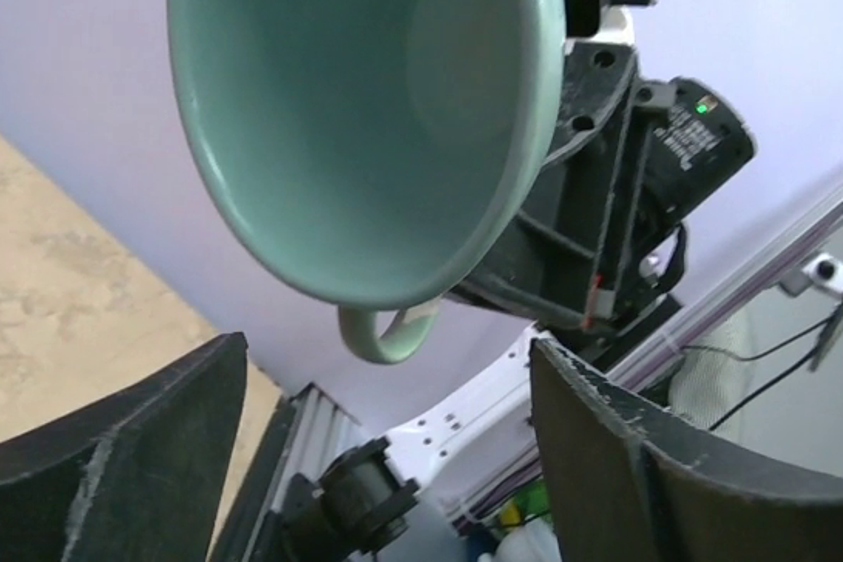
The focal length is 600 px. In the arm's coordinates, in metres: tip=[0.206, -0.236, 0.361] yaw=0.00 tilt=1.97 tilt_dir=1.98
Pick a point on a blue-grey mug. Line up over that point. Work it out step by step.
Blue-grey mug: at (366, 20)
Going straight down, the gripper lands at: (385, 348)
Error right in the picture ≈ -0.057 m
Error up in the picture ≈ 0.018 m
Picture right, in the arm's axes = (cos(yaw), sin(yaw)) = (cos(0.00), sin(0.00)) = (1.000, 0.000)
Picture up, in the arm's axes = (-sin(yaw), cos(yaw)) = (0.000, 1.000)
Move = error right × picture right + error up × picture up = -0.057 × (1.000, 0.000) + 0.018 × (0.000, 1.000) = (-0.057, 0.018) m
Target = tip + move = (0.206, -0.236) + (-0.057, 0.018) = (0.149, -0.218) m
Length of the move = √((-0.057)² + 0.018²) = 0.060 m
Lined up already (within 0.02 m)? 0.060 ≥ 0.02, so no
